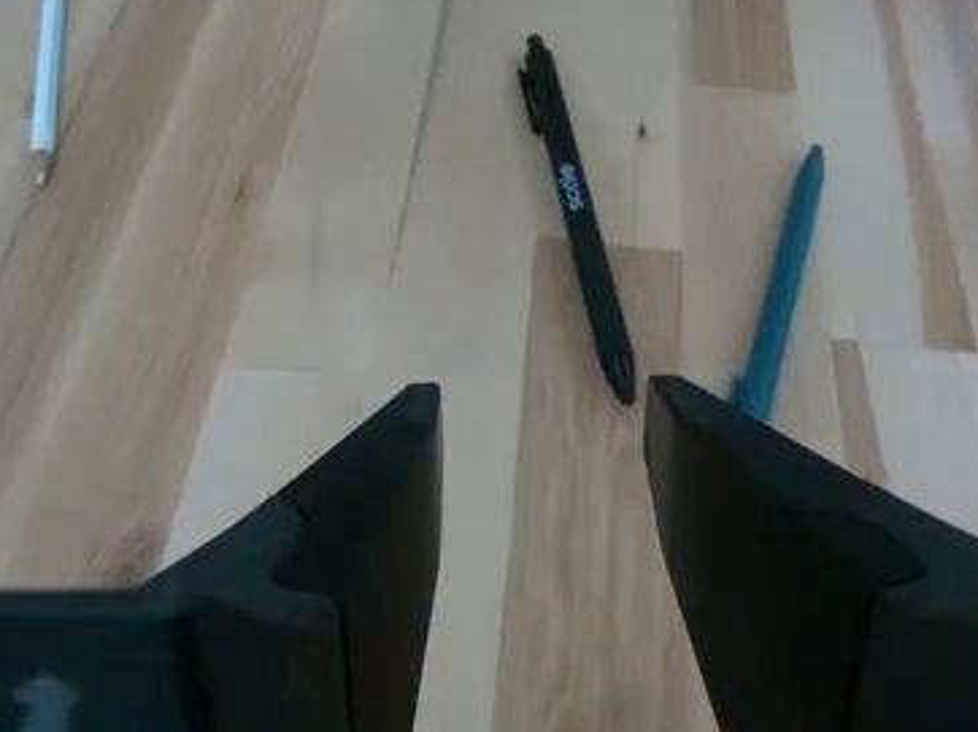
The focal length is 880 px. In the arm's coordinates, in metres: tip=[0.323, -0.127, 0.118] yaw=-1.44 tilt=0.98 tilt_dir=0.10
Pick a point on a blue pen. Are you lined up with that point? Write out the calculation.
Blue pen: at (755, 382)
Where the gripper would land, going straight down: (478, 652)
Offset right in the picture ≈ 0.079 m
Offset up in the picture ≈ 0.070 m
Picture right, in the arm's axes = (cos(yaw), sin(yaw)) = (cos(-1.44), sin(-1.44)) = (0.130, -0.991)
Picture up, in the arm's axes = (-sin(yaw), cos(yaw)) = (0.991, 0.130)
Move = offset right × picture right + offset up × picture up = 0.079 × (0.130, -0.991) + 0.070 × (0.991, 0.130) = (0.080, -0.069) m
New position = tip + move = (0.323, -0.127) + (0.080, -0.069) = (0.403, -0.196) m
Length of the move = √(0.080² + (-0.069)²) = 0.106 m
Lined up (within 0.02 m)? 0.106 ≥ 0.02, so no
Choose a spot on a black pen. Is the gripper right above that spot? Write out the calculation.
Black pen: at (544, 95)
Where the gripper would land, going straight down: (478, 652)
Offset right in the picture ≈ 0.024 m
Offset up in the picture ≈ 0.180 m
Picture right, in the arm's axes = (cos(yaw), sin(yaw)) = (cos(-1.44), sin(-1.44)) = (0.130, -0.991)
Picture up, in the arm's axes = (-sin(yaw), cos(yaw)) = (0.991, 0.130)
Move = offset right × picture right + offset up × picture up = 0.024 × (0.130, -0.991) + 0.180 × (0.991, 0.130) = (0.181, 0.000) m
New position = tip + move = (0.323, -0.127) + (0.181, 0.000) = (0.504, -0.127) m
Length of the move = √(0.181² + 0.000²) = 0.181 m
Lined up (within 0.02 m)? 0.181 ≥ 0.02, so no
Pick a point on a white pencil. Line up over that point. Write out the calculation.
White pencil: at (52, 36)
Where the gripper would land, going straight down: (478, 652)
Offset right in the picture ≈ -0.160 m
Offset up in the picture ≈ 0.216 m
Picture right, in the arm's axes = (cos(yaw), sin(yaw)) = (cos(-1.44), sin(-1.44)) = (0.130, -0.991)
Picture up, in the arm's axes = (-sin(yaw), cos(yaw)) = (0.991, 0.130)
Move = offset right × picture right + offset up × picture up = -0.160 × (0.130, -0.991) + 0.216 × (0.991, 0.130) = (0.193, 0.187) m
New position = tip + move = (0.323, -0.127) + (0.193, 0.187) = (0.516, 0.060) m
Length of the move = √(0.193² + 0.187²) = 0.269 m
Lined up to begin with (within 0.02 m)? 0.269 ≥ 0.02, so no
